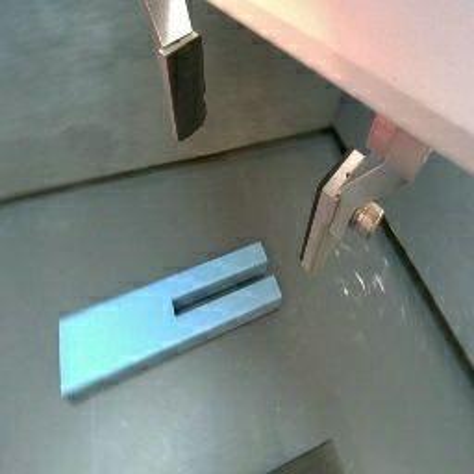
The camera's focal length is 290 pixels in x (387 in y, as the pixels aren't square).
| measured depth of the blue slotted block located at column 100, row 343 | 7 inches |
